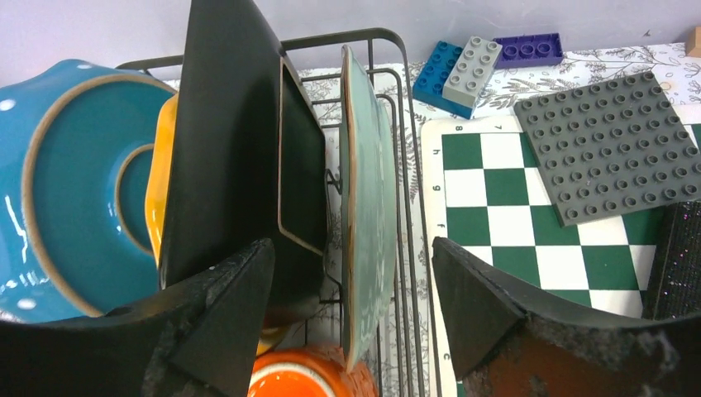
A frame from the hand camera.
straight-line distance the pale green patterned plate at (x=364, y=190) to the black plate at (x=236, y=141) = 6.2 centimetres
depth order the spot at (x=657, y=111) vs the black plate at (x=236, y=141) - farther = the spot at (x=657, y=111)
range to the pale green patterned plate at (x=364, y=190) = 15.1 centimetres
front-most of the spot at (x=594, y=155), the spot at (x=179, y=139) = the spot at (x=179, y=139)
shallower of the spot at (x=673, y=121) and the spot at (x=159, y=69) = the spot at (x=673, y=121)
